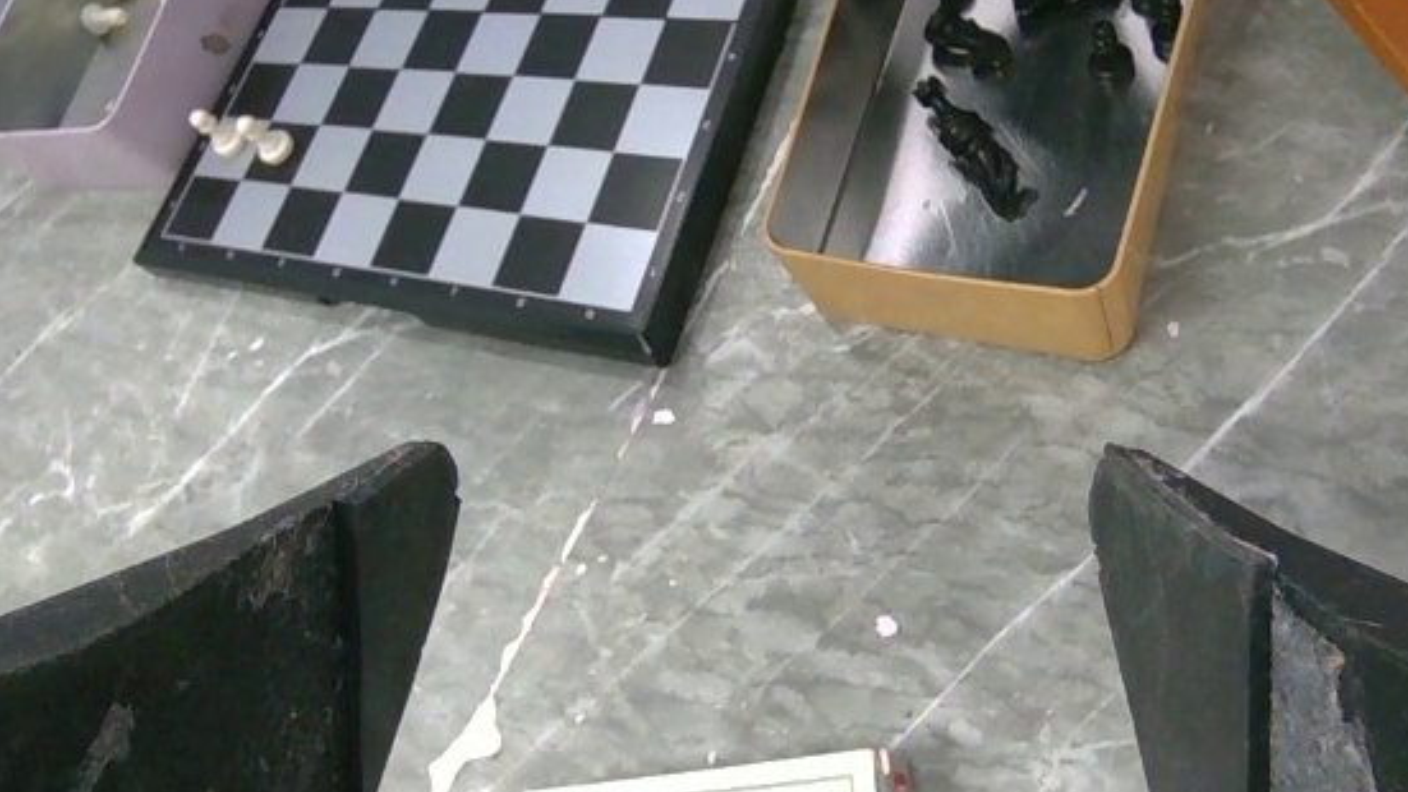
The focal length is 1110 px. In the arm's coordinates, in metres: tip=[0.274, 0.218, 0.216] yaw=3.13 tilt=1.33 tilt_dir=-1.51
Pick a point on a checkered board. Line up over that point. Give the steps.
Checkered board: at (517, 37)
Going straight down, the gripper lands at: (1011, 693)
Error right in the image ≈ -0.188 m
Error up in the image ≈ 0.279 m
Image right, in the arm's axes = (cos(yaw), sin(yaw)) = (cos(3.13), sin(3.13)) = (-1.000, 0.012)
Image up, in the arm's axes = (-sin(yaw), cos(yaw)) = (-0.012, -1.000)
Move = error right * image right + error up * image up = -0.188 * (-1.000, 0.012) + 0.279 * (-0.012, -1.000) = (0.185, -0.281) m
Goal = tip + move = (0.274, 0.218) + (0.185, -0.281) = (0.459, -0.063) m
Distance to move = sqrt(0.185^2 + (-0.281)^2) = 0.336 m
Lined up to begin with (within 0.02 m)? 0.336 >= 0.02, so no
